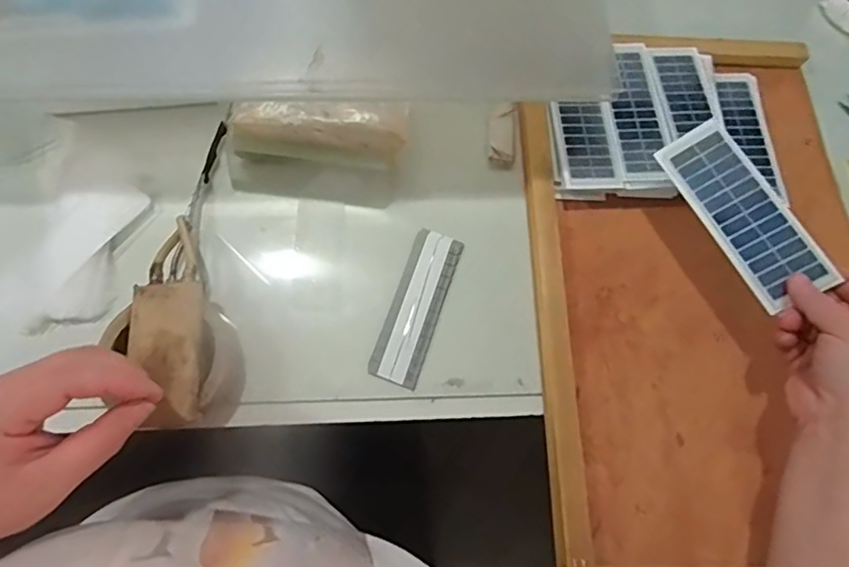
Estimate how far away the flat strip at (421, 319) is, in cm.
45.7
